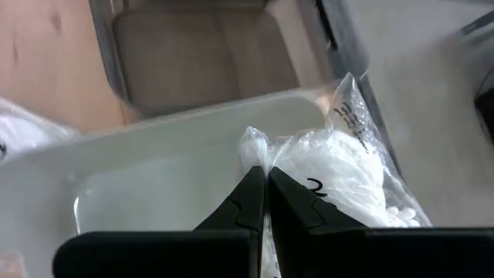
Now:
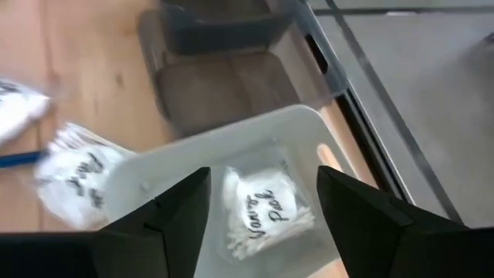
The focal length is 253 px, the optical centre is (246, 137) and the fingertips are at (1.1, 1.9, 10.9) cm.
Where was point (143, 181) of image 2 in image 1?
[71, 174]
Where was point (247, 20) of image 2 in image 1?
out of view
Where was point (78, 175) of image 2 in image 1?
out of view
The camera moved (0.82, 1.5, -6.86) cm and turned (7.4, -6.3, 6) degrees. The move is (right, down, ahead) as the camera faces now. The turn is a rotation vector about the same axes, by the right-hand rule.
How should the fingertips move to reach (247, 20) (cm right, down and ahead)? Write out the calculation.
Match in image 1: out of view, so can't triangulate
Depth by eye ≈ 30.4 cm
Right of the camera ≈ 0.2 cm
Down from the camera ≈ -14.2 cm
From the fingertips = (right, down, depth) - fingertips = (0.2, -14.2, 30.4) - (1.1, 1.9, 10.9) = (-0.9, -16.1, 19.5) cm
Is that point where the fingertips would close? no
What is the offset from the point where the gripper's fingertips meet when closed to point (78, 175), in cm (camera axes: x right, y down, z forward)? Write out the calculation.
Match in image 1: out of view, so can't triangulate
Depth by eye ≈ 22.5 cm
Right of the camera ≈ -15.1 cm
Down from the camera ≈ 3.4 cm
From the fingertips = (right, down, depth) - fingertips = (-15.1, 3.4, 22.5) - (1.1, 1.9, 10.9) = (-16.2, 1.5, 11.6) cm
Is that point where the fingertips would close? no
